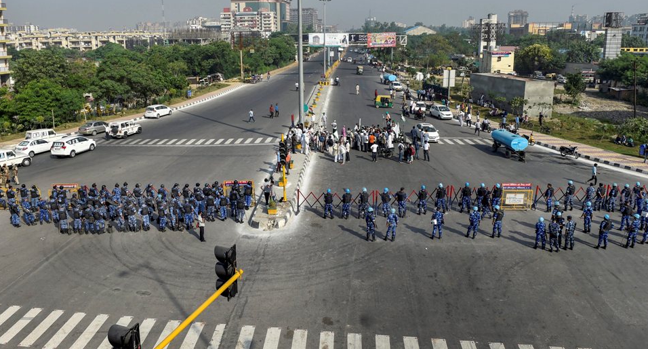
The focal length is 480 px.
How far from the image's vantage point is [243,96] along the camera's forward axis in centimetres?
6711

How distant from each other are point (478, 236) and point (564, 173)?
39.7ft

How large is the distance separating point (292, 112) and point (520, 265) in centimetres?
3701

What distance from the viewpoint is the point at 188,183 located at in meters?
25.6

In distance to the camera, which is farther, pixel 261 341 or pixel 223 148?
pixel 223 148

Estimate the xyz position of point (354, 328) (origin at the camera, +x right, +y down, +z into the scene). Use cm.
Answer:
(80, 398, 1249)

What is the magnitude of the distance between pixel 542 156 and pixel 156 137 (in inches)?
1157

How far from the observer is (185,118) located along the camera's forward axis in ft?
163

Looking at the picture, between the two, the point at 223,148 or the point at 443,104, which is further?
the point at 443,104

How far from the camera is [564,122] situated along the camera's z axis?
152 feet

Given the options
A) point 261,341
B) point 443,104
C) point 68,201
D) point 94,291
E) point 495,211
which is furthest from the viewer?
point 443,104

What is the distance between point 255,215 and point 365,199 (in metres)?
4.67

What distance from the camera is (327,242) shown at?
1821cm

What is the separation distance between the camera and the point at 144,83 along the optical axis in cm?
5615

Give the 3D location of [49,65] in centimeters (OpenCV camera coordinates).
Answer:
(-3521, -1401, 6207)

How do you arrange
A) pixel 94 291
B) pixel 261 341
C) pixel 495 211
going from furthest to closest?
pixel 495 211
pixel 94 291
pixel 261 341

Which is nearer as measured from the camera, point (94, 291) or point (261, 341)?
point (261, 341)

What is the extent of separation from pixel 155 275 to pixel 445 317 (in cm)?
901

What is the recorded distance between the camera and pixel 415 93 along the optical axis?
67.1m

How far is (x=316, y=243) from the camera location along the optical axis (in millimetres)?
18099

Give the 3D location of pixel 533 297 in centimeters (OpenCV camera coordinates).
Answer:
(611, 359, 1414)

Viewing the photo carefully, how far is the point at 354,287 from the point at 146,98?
5297 centimetres

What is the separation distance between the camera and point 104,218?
19.9 m
